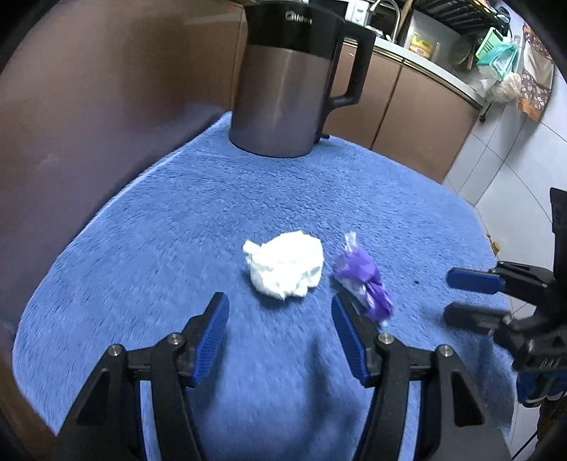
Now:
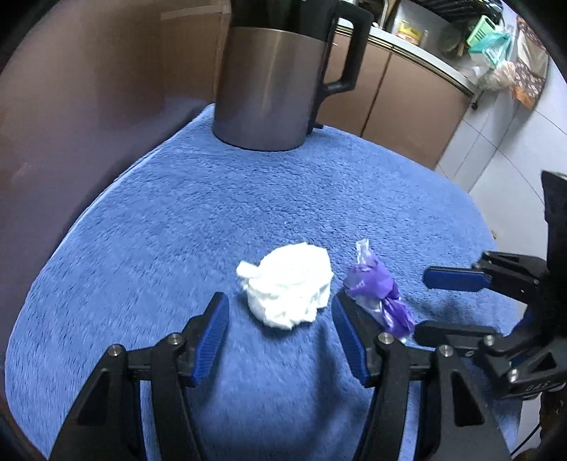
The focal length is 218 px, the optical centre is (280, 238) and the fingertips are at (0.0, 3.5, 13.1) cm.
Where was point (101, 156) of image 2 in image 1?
[129, 153]
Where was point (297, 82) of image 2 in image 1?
[305, 97]
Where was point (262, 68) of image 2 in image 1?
[274, 83]
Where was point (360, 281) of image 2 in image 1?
[345, 264]
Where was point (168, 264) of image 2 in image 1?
[187, 244]
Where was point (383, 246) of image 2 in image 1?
[374, 243]
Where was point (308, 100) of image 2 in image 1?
[316, 113]
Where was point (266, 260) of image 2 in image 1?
[268, 244]
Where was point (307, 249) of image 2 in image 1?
[303, 238]
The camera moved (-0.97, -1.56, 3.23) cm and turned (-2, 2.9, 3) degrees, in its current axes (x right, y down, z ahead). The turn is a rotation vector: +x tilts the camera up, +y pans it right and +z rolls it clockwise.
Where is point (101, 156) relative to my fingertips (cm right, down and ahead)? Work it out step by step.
In image 1: (129, 153)
Lens distortion: too large to triangulate
Depth by eye ≈ 17.1 cm
Right of the camera ≈ -20.3 cm
Down from the camera ≈ -9.3 cm
From the fingertips = (right, down, depth) - fingertips = (-20.3, -9.3, 17.1) - (0.0, 3.5, 13.1) = (-20.3, -12.8, 4.0) cm
Between the fingers? no
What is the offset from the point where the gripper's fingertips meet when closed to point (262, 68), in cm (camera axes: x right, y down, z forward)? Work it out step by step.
In image 1: (274, 83)
Lens distortion: too large to triangulate
Depth by eye ≈ 19.3 cm
Right of the camera ≈ -2.1 cm
Down from the camera ≈ -19.4 cm
From the fingertips = (right, down, depth) - fingertips = (-2.1, -19.4, 19.3) - (0.0, 3.5, 13.1) = (-2.1, -22.9, 6.2) cm
Between the fingers? no
